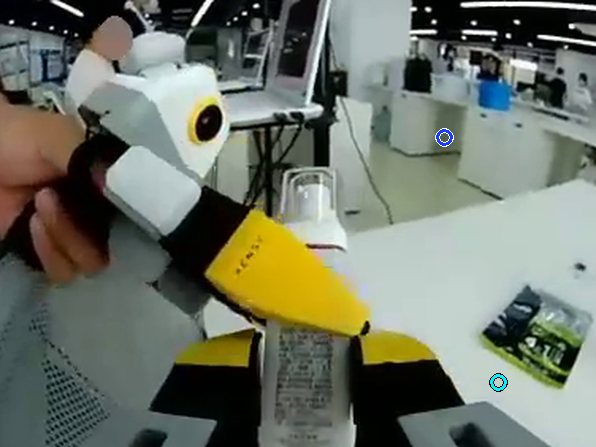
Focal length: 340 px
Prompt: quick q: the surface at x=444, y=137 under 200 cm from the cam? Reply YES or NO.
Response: NO

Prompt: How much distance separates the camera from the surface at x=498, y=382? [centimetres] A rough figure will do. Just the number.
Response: 25

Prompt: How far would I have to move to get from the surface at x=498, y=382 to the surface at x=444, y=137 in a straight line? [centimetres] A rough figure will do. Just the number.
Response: 378

